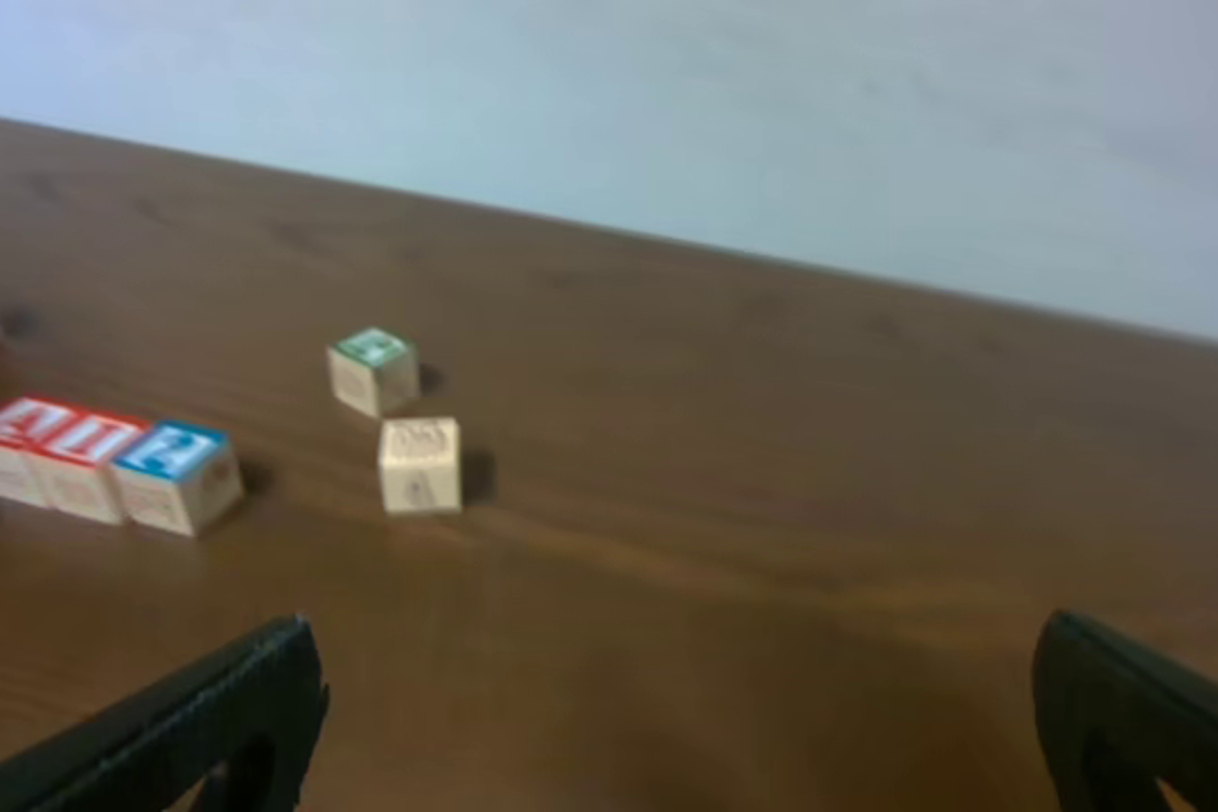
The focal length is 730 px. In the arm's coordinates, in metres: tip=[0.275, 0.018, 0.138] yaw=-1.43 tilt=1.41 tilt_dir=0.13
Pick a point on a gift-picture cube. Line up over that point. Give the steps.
Gift-picture cube: pixel (179, 474)
Going straight down, the gripper lands: below the image
Offset right in the image ≈ -0.174 m
Offset up in the image ≈ 0.150 m
Image right, in the arm's axes = (cos(yaw), sin(yaw)) = (cos(-1.43), sin(-1.43)) = (0.140, -0.990)
Image up, in the arm's axes = (-sin(yaw), cos(yaw)) = (0.990, 0.140)
Move = offset right × image right + offset up × image up = -0.174 × (0.140, -0.990) + 0.150 × (0.990, 0.140) = (0.124, 0.193) m
New position = tip + move = (0.275, 0.018) + (0.124, 0.193) = (0.399, 0.211) m
Distance to move = √(0.124² + 0.193²) = 0.229 m
Lined up already (within 0.02 m)? 0.229 ≥ 0.02, so no
